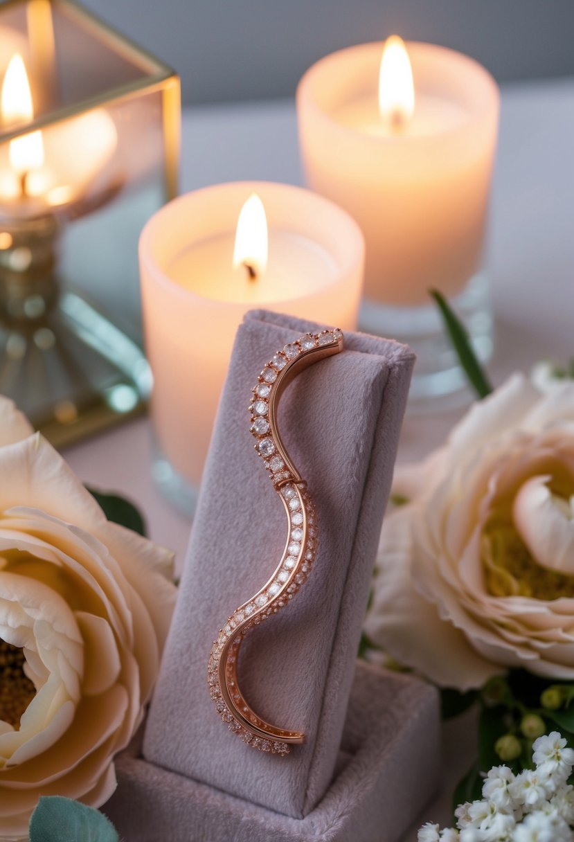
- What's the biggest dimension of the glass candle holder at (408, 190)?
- 9.5cm
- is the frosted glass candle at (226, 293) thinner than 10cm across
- yes
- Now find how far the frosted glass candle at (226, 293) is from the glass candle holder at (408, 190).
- 6.6cm
